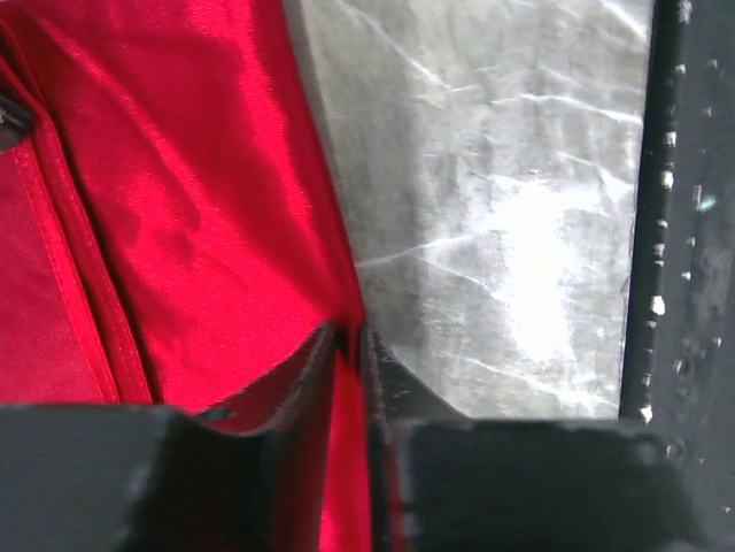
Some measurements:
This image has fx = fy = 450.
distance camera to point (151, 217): 0.148 m.
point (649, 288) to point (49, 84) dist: 0.195 m.
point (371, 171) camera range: 0.136 m.
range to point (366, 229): 0.142 m.
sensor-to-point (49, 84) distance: 0.138 m.
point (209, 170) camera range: 0.139 m.
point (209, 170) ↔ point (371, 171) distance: 0.050 m.
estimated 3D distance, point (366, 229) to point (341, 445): 0.105 m.
